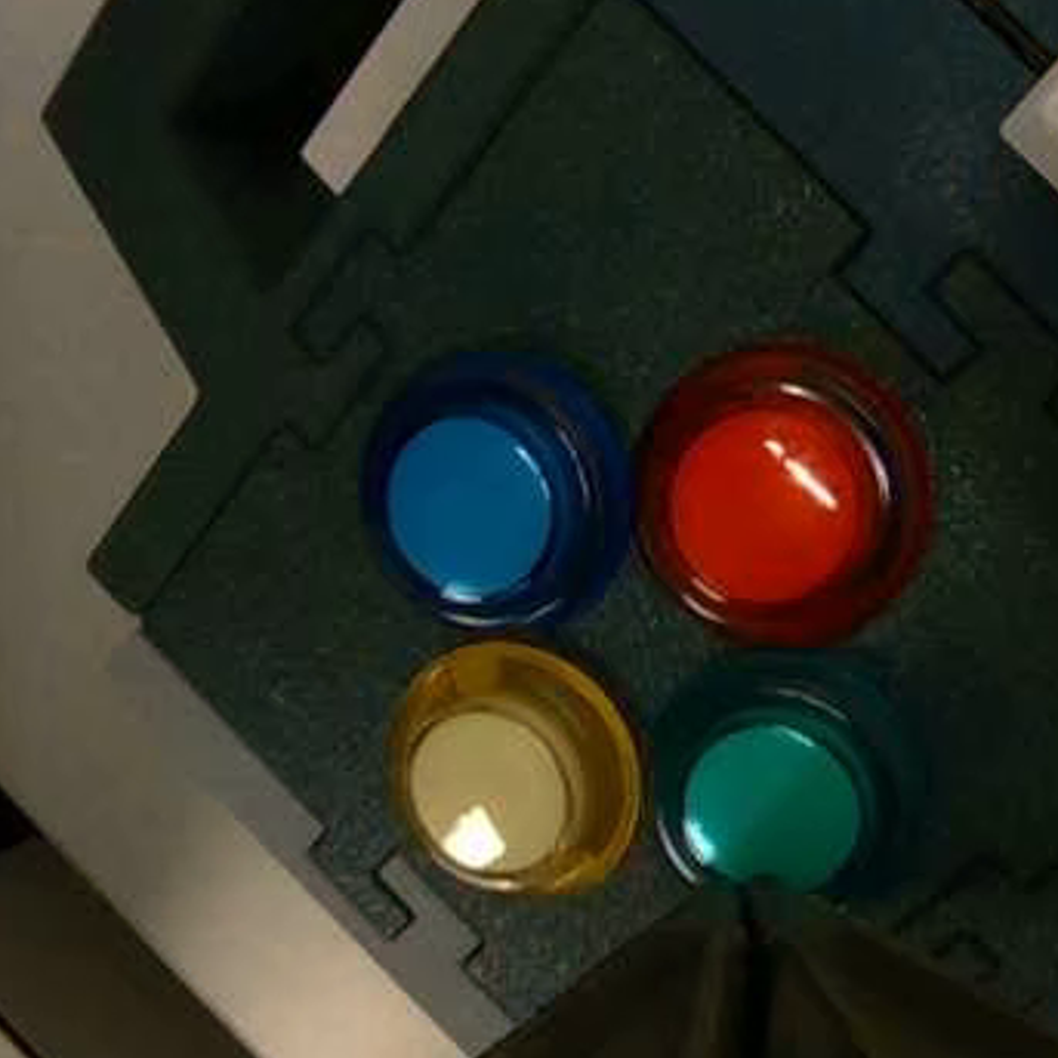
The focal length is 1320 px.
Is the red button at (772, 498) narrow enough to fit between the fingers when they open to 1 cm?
no
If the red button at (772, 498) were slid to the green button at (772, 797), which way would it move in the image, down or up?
down
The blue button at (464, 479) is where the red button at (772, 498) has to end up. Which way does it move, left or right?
left
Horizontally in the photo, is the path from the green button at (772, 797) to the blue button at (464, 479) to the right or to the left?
left
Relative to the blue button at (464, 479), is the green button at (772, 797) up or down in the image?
down
